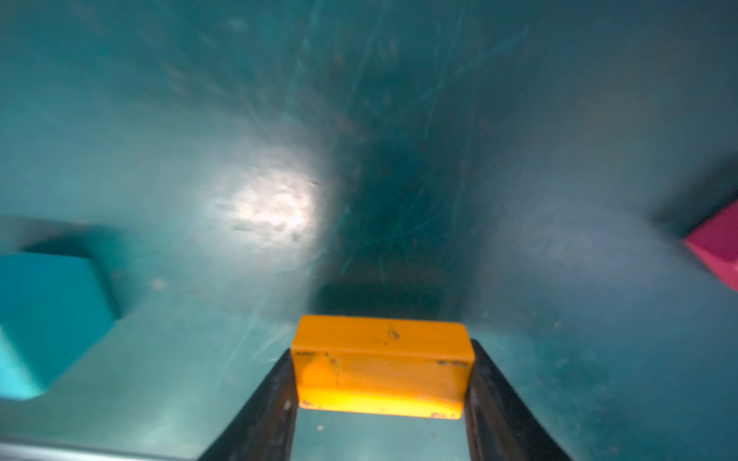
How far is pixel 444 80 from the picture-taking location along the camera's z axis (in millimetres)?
71

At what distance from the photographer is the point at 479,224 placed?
0.288 ft

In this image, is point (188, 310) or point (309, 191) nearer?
point (309, 191)

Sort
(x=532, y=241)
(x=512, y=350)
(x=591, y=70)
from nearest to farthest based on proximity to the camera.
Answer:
(x=591, y=70) < (x=532, y=241) < (x=512, y=350)

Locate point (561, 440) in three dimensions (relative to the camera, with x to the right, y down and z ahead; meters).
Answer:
(0.098, 0.110, 0.134)

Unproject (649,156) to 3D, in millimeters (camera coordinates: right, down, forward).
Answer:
(83, -16, 77)

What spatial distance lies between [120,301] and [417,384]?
0.122 m

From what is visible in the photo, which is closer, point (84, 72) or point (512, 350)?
point (84, 72)

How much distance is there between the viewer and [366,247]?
0.304ft

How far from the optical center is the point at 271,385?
0.075 meters

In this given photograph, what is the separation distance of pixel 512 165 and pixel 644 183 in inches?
1.65

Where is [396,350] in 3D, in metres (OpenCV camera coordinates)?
(0.008, 0.040, 0.080)

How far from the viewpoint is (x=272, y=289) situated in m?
0.102

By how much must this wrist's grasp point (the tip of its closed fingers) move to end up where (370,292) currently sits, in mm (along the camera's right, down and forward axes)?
(0, -22, 7)

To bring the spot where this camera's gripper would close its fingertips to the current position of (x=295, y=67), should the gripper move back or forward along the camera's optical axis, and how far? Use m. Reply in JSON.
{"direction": "back", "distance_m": 0.023}

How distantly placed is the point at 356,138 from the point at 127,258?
0.098 meters

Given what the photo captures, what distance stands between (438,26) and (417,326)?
83 mm

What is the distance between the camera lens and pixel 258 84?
7.3 centimetres

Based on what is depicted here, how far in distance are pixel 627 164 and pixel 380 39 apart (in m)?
0.081

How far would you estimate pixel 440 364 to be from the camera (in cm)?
7.9

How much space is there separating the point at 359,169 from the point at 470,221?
4.1cm

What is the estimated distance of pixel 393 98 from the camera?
0.073 meters

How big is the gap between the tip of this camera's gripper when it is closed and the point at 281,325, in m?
0.041

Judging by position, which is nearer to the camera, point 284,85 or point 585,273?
point 284,85

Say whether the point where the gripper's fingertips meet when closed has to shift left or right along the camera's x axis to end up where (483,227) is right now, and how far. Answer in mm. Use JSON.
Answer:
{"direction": "right", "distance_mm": 39}

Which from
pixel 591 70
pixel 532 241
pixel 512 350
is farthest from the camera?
pixel 512 350

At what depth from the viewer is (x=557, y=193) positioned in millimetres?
83
